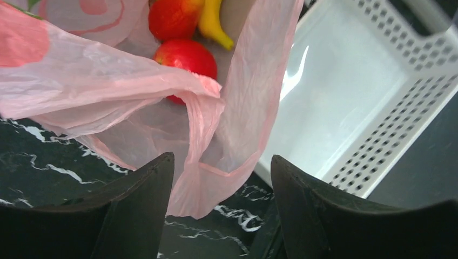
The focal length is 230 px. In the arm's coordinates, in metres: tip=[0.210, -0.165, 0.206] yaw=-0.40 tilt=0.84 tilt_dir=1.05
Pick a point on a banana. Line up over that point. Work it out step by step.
Banana: pixel (215, 24)
Going straight down, the gripper lands at: (211, 147)
Offset right in the picture ≈ 0.010 m
Offset up in the picture ≈ 0.146 m
Picture right, in the arm's axes = (cos(yaw), sin(yaw)) = (cos(-0.40), sin(-0.40)) = (0.921, -0.389)
Picture up, in the arm's axes = (-sin(yaw), cos(yaw)) = (0.389, 0.921)
Move = offset right × picture right + offset up × picture up = 0.010 × (0.921, -0.389) + 0.146 × (0.389, 0.921) = (0.066, 0.131) m
Target = tip + move = (0.210, -0.165) + (0.066, 0.131) = (0.276, -0.034) m
Length of the move = √(0.066² + 0.131²) = 0.147 m
Lined up to begin with (within 0.02 m)? 0.147 ≥ 0.02, so no
